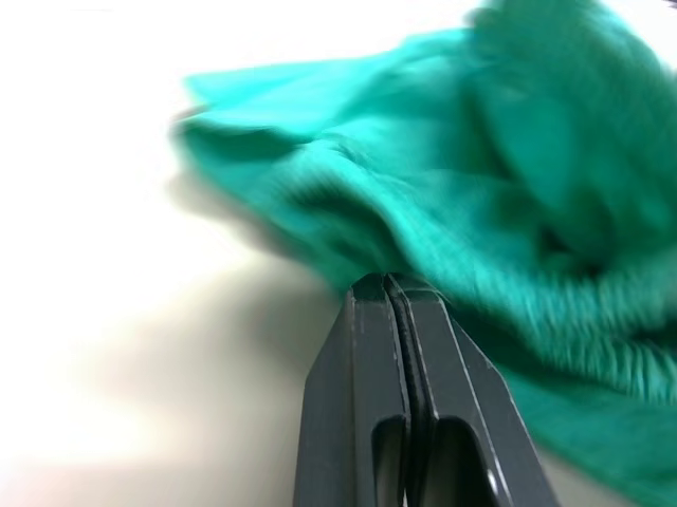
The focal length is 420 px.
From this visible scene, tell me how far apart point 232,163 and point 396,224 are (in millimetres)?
59

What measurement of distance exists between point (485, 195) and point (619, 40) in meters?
0.042

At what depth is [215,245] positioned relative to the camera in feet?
0.387

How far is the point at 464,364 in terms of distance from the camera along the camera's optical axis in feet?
0.207

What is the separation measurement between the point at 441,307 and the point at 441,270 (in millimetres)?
15

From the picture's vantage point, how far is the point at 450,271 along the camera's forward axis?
85 millimetres

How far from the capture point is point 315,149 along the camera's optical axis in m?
0.104

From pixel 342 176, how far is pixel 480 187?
0.040 metres

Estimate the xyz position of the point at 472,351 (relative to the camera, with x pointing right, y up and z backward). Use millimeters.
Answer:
(21, -16, -66)

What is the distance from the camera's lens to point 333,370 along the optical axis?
63 millimetres

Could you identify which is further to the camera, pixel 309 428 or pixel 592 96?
pixel 592 96

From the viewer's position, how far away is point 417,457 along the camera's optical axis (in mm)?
60

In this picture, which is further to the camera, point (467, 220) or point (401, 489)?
point (467, 220)

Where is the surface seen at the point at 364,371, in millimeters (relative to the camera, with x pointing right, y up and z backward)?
(4, -17, -60)

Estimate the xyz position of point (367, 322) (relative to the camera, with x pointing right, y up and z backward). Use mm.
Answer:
(5, -11, -67)

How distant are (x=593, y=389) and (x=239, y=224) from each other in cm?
9.6

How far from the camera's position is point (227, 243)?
119 mm

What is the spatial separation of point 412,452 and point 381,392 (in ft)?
0.037

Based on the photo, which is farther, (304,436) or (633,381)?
(633,381)

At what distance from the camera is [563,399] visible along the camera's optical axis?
0.085 m

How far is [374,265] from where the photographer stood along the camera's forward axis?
0.092 m
